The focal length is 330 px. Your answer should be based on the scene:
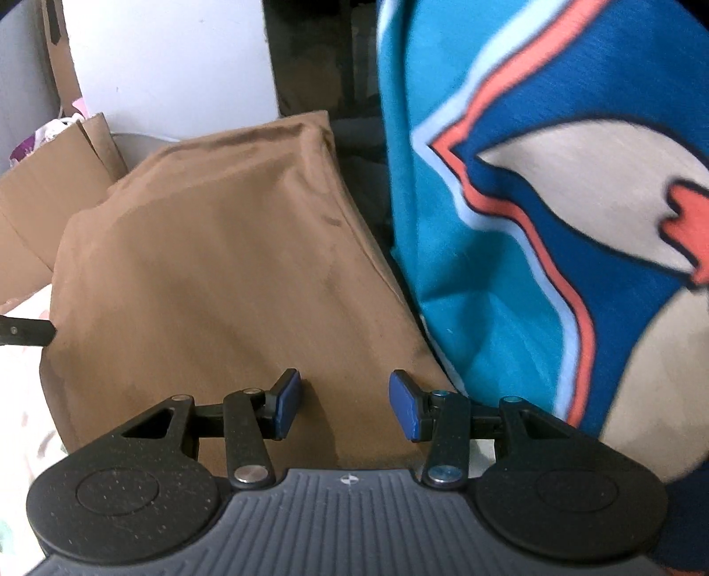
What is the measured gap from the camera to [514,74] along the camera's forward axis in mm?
61

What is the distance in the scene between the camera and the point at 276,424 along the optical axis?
0.314 feet

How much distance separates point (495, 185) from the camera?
3.56 inches

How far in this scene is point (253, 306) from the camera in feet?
0.57

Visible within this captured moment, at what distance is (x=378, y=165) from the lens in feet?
0.98

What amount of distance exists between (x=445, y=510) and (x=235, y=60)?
412 mm

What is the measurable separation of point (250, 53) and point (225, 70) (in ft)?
0.11

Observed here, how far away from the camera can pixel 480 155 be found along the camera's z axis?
0.286ft

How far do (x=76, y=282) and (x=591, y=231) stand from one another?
26.9 cm

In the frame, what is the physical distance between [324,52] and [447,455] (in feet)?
2.19

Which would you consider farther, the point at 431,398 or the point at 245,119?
the point at 245,119

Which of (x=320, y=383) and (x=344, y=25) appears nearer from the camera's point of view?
(x=320, y=383)

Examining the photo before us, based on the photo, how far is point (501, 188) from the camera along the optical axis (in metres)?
0.09

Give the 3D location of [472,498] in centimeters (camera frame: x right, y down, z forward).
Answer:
(2.1, 3.5, 5.0)

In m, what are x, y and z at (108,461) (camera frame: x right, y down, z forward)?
(-0.053, 0.033, 0.049)

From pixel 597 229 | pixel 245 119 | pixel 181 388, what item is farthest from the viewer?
pixel 245 119

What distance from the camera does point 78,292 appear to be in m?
0.16

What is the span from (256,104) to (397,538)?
0.41 meters

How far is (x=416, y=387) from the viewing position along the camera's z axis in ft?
0.37

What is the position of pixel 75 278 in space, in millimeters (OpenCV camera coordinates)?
(-194, -18, 166)

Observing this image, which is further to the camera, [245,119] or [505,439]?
[245,119]

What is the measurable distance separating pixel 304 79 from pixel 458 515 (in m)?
0.67

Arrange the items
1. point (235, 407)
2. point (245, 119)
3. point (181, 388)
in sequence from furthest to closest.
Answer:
point (245, 119), point (181, 388), point (235, 407)
